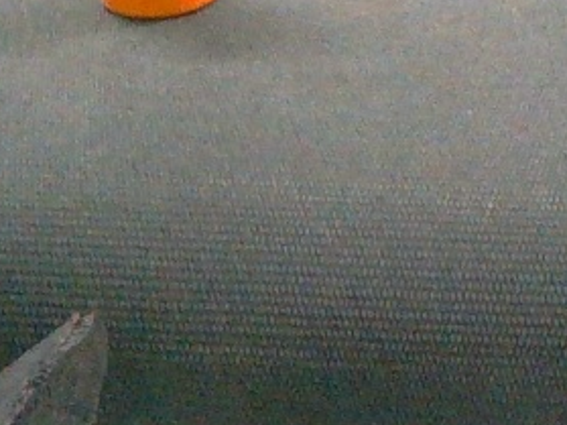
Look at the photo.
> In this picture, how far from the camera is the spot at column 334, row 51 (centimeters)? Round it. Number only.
28
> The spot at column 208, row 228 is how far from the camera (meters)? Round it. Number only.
0.21
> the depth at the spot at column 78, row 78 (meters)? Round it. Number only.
0.27
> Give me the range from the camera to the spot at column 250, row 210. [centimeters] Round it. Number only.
21
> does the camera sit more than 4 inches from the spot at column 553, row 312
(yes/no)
Yes.
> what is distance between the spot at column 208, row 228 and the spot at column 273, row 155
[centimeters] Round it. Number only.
3
